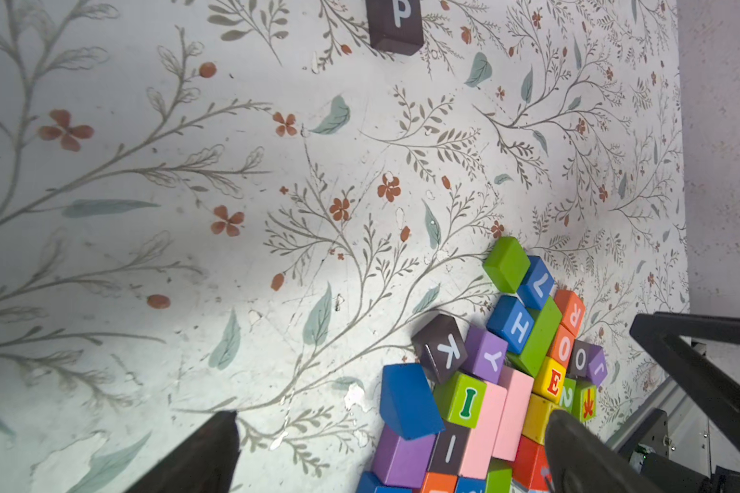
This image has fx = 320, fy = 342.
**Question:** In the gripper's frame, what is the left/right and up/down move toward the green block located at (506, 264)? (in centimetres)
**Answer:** right by 8, down by 4

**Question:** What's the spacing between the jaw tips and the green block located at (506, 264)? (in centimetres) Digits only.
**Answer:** 17

